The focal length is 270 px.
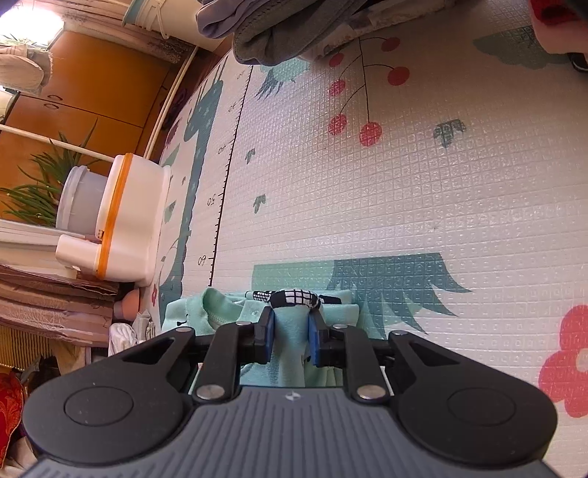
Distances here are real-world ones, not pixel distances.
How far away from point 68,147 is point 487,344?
4.671ft

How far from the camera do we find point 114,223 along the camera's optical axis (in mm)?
625

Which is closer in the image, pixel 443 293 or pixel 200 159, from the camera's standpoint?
pixel 443 293

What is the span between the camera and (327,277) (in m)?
0.221

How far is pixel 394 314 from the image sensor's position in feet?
0.555

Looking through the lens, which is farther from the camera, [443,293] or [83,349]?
[83,349]

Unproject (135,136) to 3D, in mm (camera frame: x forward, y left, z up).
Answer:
(1233, 847, 607)

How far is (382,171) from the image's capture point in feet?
0.649

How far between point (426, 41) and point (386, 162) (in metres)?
0.134

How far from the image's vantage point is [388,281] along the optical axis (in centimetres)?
17.8

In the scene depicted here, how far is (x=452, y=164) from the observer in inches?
6.03

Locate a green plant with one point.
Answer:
[33,194]

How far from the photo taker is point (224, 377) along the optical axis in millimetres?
63

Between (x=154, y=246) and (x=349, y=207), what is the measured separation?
2.110 ft

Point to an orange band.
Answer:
(112,220)

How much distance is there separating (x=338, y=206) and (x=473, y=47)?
18.9cm

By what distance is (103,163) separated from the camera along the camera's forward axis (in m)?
1.020

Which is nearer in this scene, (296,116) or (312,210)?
(312,210)

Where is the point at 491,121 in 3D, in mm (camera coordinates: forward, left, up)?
(131, -134, 84)
